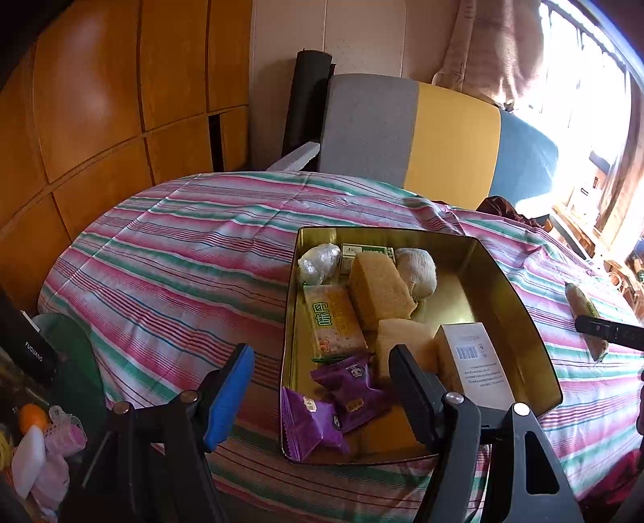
Would you mind estimating how wide the tan sponge located at 378,293 is? Answer: 5.9 centimetres
Distance, the striped cloth located at 177,274 to the snack packet located at 347,378? Answer: 27.9 centimetres
Which one's nearer, the striped cloth or the snack packet located at 347,378? Answer: the snack packet
